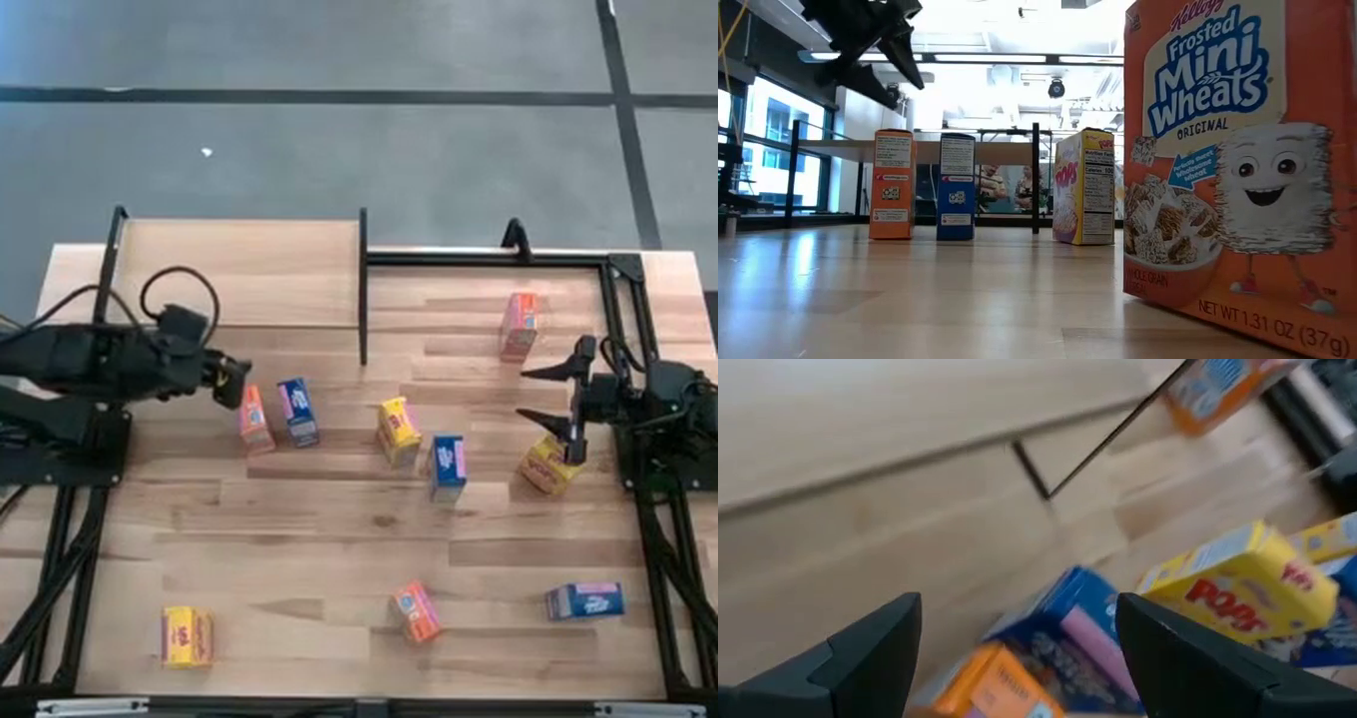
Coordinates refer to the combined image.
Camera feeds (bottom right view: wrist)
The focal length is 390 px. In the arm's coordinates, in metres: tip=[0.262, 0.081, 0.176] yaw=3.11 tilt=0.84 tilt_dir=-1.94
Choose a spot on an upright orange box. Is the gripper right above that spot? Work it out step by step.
Upright orange box: pixel (1004, 702)
Going straight down, the gripper lands at: (912, 677)
Offset right in the picture ~ 0.021 m
Offset up in the picture ~ -0.021 m
Picture right, in the arm's axes = (cos(yaw), sin(yaw)) = (cos(3.11), sin(3.11)) = (-1.000, 0.032)
Picture up, in the arm's axes = (-sin(yaw), cos(yaw)) = (-0.032, -1.000)
Move = offset right * picture right + offset up * picture up = 0.021 * (-1.000, 0.032) + (-0.021) * (-0.032, -1.000) = (-0.020, 0.022) m
New position = tip + move = (0.262, 0.081) + (-0.020, 0.022) = (0.242, 0.103) m
Length of the move = sqrt((-0.020)**2 + 0.022**2) = 0.030 m
Lined up (within 0.02 m)? 0.030 >= 0.02, so no
